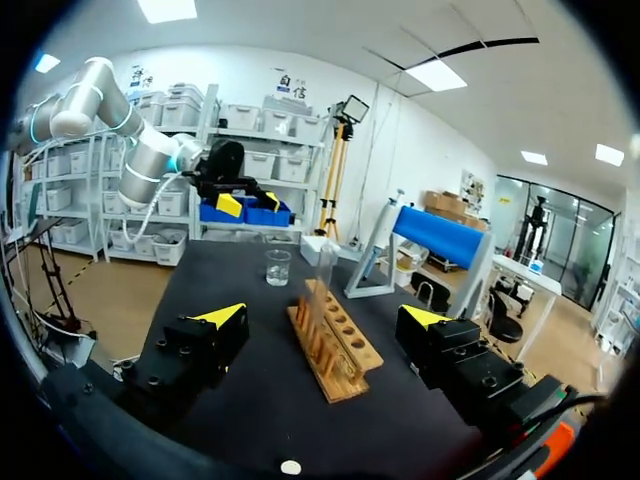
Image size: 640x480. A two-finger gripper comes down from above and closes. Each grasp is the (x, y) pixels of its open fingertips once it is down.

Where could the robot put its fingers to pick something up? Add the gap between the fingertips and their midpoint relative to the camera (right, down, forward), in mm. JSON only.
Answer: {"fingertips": [[309, 264], [335, 264]], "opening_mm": 39, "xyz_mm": [-2, 43, 295]}

